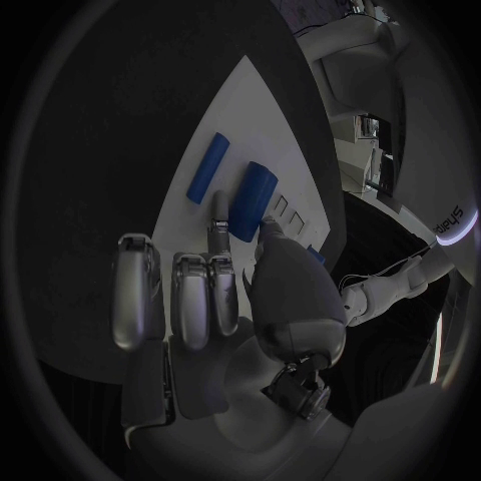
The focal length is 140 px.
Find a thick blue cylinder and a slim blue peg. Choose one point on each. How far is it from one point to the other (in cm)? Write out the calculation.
Thick blue cylinder: at (252, 200), depth ≈ 12.2 cm
Slim blue peg: at (208, 165), depth ≈ 10.0 cm
Offset across the image ≈ 4.0 cm
Depth offset = 12.2 − 10.0 = 2.2 cm
Total distance = √(offset across the image² + depth offset²) = √(4.0² + 2.2²) = 4.6 cm
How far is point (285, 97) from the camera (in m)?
0.12
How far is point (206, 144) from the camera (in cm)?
10.6
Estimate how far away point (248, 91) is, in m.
0.10
